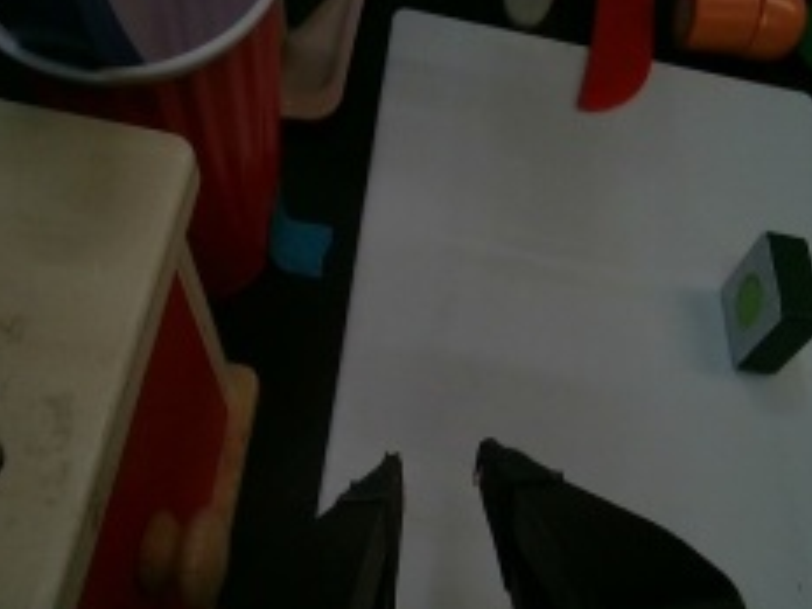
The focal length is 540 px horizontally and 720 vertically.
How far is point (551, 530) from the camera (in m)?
0.094
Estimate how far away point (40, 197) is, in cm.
11.7
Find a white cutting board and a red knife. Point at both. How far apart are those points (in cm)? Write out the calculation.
White cutting board: pixel (544, 278), depth ≈ 24.2 cm
Red knife: pixel (617, 61), depth ≈ 29.7 cm
Difference in the image plane ≈ 11.1 cm
Depth difference = 29.7 - 24.2 = 5.5 cm
Total distance = sqrt(difference in the image plane^2 + depth difference^2) = sqrt(11.1^2 + 5.5^2) = 12.4 cm
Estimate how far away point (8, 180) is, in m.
0.118
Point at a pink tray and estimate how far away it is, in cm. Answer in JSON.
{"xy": [316, 54], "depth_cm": 28.0}
